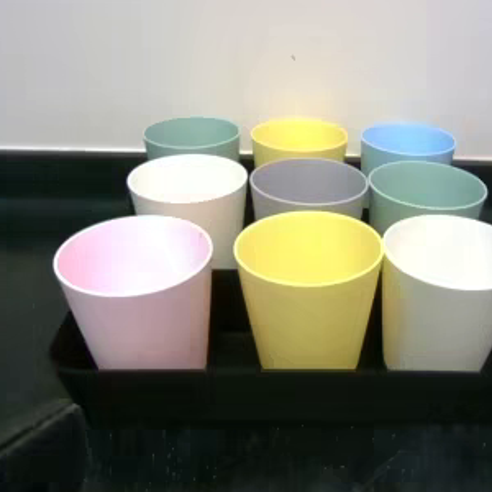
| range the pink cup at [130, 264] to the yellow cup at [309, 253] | 0.100 m |
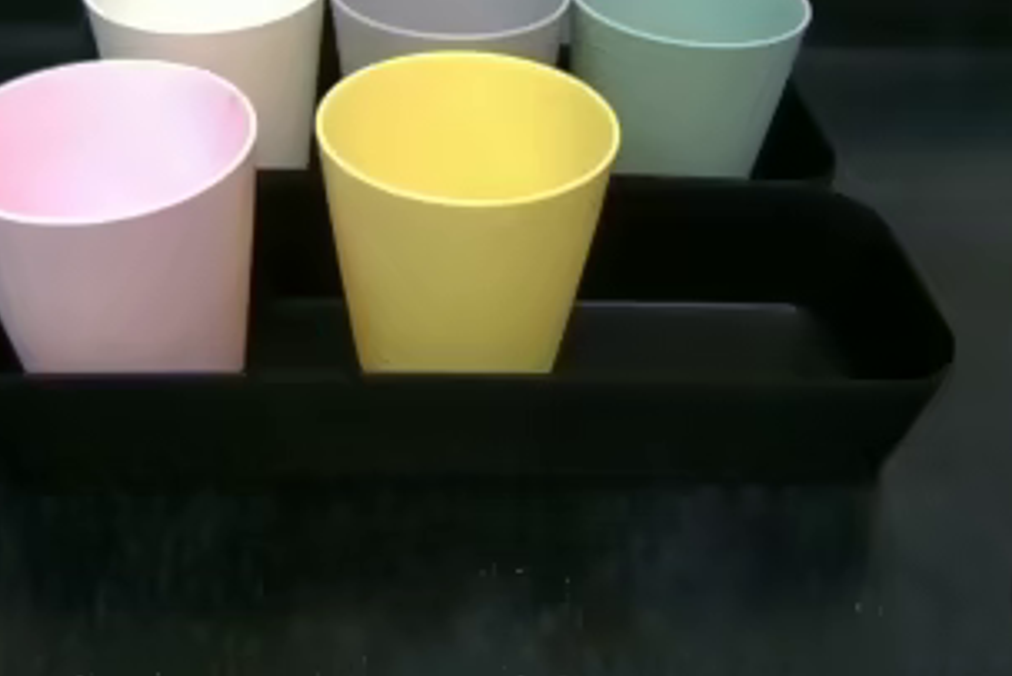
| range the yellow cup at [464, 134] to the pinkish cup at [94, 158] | 0.103 m |
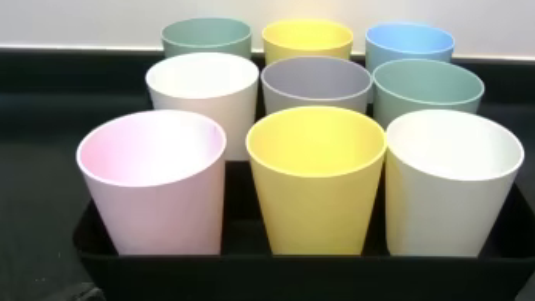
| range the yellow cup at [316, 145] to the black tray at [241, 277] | 0.090 m |
